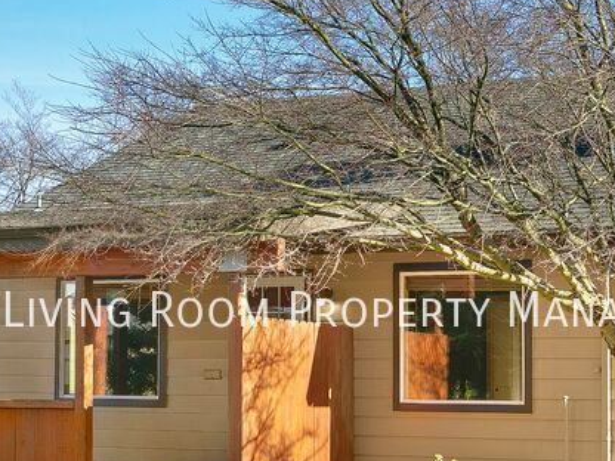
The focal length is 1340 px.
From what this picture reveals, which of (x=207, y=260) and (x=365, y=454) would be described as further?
(x=365, y=454)

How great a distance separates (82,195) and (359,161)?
8.23 ft

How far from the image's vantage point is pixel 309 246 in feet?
42.9

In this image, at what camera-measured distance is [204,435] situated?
16044mm

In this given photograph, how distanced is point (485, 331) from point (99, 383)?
5.13 m

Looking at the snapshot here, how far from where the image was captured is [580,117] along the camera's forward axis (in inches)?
369

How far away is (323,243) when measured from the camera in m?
12.3

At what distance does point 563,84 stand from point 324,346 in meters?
6.00

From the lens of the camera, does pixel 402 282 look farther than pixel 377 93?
Yes

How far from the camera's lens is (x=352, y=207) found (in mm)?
9930

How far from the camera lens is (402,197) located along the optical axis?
33.1 ft

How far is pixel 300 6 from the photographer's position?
974cm

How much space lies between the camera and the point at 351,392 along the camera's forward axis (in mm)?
15224

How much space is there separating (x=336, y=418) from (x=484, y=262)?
323cm

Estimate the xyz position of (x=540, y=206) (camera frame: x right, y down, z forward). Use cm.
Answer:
(168, -18, 962)

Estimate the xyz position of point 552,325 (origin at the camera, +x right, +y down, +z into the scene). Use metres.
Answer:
(2.65, 1.03, 14.39)

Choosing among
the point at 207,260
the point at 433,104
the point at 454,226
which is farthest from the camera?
the point at 454,226

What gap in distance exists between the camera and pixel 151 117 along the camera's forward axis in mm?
10171

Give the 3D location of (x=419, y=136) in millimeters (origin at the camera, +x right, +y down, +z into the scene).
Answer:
(818, -686, 9850)

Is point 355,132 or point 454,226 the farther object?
point 454,226

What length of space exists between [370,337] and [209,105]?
586cm

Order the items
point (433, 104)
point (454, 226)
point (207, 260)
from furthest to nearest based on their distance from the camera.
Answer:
1. point (454, 226)
2. point (207, 260)
3. point (433, 104)

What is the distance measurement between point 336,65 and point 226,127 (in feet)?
3.21
